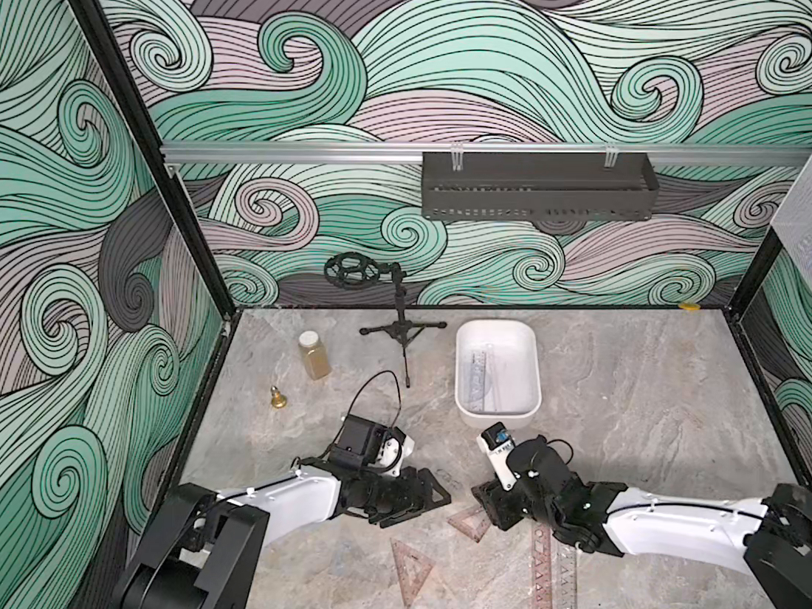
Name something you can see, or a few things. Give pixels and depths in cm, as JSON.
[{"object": "clear semicircle protractor", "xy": [479, 377], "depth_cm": 110.7}, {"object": "black tripod headphone stand", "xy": [355, 271], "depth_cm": 97.3}, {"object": "spice jar with white lid", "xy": [317, 366], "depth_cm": 108.7}, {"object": "pink set square", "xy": [413, 570], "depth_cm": 85.6}]
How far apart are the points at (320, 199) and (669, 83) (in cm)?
66.7
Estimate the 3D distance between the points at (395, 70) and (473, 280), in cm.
46.9
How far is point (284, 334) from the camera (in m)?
1.193
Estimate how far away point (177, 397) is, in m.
1.073
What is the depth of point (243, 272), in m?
1.203
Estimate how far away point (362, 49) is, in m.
0.857
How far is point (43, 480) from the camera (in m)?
0.726
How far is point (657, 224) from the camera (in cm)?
109.6
